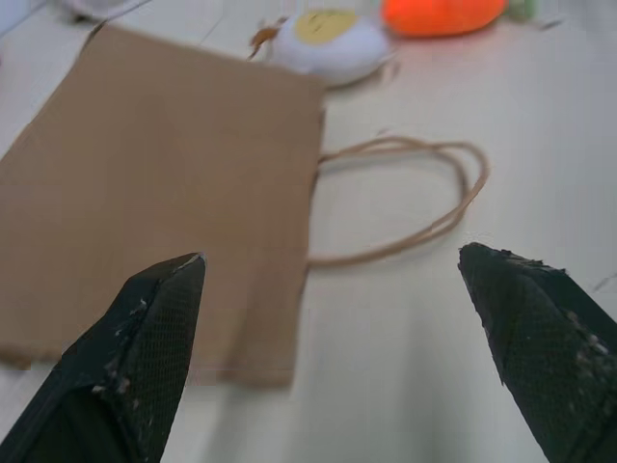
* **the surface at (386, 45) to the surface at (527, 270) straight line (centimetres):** 27.4
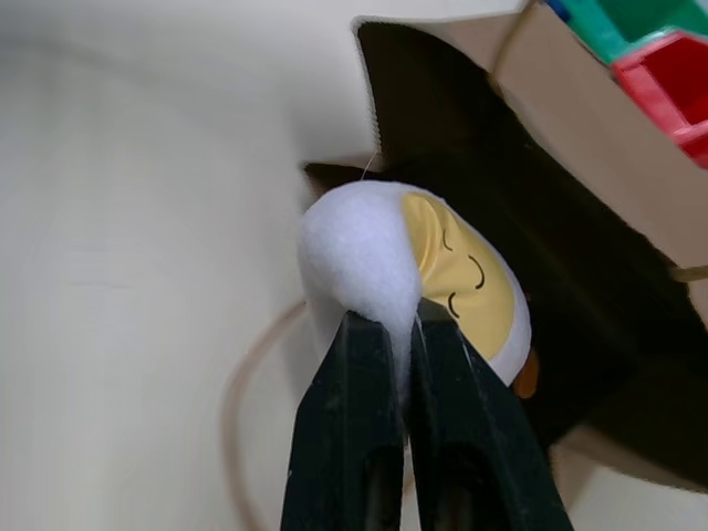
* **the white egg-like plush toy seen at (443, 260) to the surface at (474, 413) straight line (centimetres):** 5.4
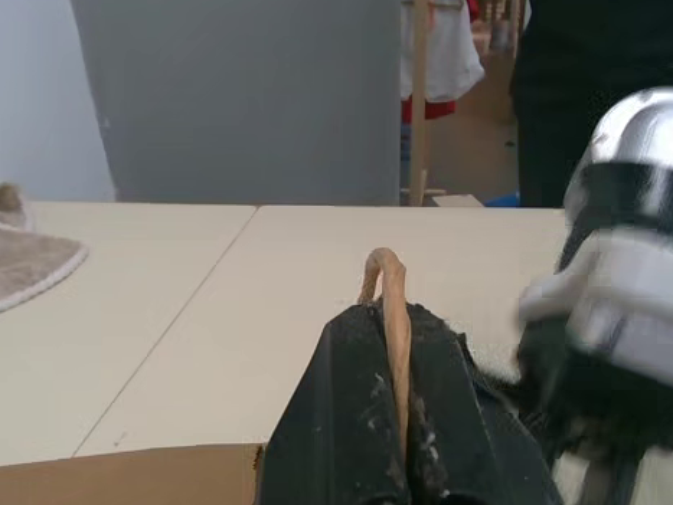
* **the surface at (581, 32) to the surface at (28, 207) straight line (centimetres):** 84.1
